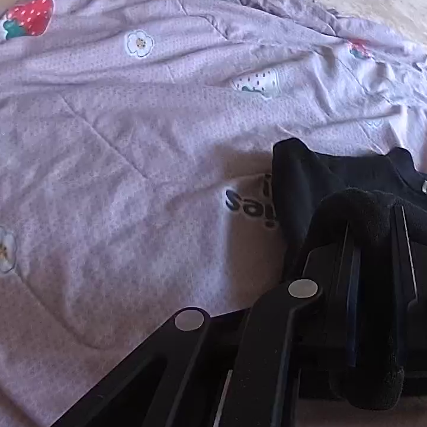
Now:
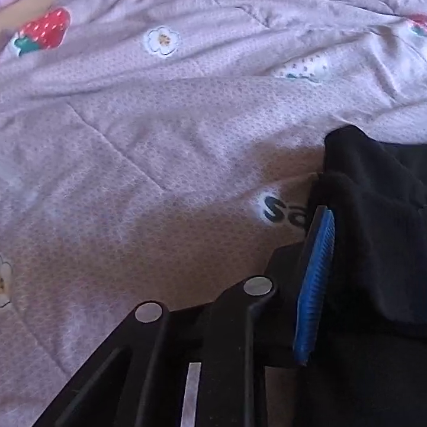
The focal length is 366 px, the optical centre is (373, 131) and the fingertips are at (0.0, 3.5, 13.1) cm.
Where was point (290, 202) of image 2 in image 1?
[245, 196]
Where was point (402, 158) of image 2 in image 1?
[332, 167]
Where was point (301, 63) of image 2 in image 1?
[254, 77]
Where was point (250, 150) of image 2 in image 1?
[213, 150]
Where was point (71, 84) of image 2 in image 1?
[61, 76]
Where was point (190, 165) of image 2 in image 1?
[166, 159]
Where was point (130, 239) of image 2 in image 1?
[119, 216]
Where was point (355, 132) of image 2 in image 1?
[298, 144]
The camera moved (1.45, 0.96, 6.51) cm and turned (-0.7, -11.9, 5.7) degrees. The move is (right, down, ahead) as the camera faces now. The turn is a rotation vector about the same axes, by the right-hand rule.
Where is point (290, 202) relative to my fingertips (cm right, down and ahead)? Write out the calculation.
Same point in image 1: (245, 196)
Lens distortion: too large to triangulate
Depth by eye ≈ 22.6 cm
Right of the camera ≈ -5.3 cm
Down from the camera ≈ 4.5 cm
From the fingertips = (right, down, depth) − fingertips = (-5.3, 4.5, 22.6) − (0.0, 3.5, 13.1) = (-5.3, 1.0, 9.5) cm
Is that point where the fingertips would close? no
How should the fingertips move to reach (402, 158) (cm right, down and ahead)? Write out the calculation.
Same point in image 1: (332, 167)
Lens distortion: too large to triangulate
Depth by eye ≈ 28.0 cm
Right of the camera = (x − centre x) × depth / focal length = (402 − 373) × 28.0 / 366 = 2.2 cm
Down from the camera = (y − centre y) × depth / focal length = (158 − 131) × 28.0 / 366 = 2.1 cm
From the fingertips = (right, down, depth) − fingertips = (2.2, 2.1, 28.0) − (0.0, 3.5, 13.1) = (2.2, -1.4, 14.9) cm
Is that point where the fingertips would close? no
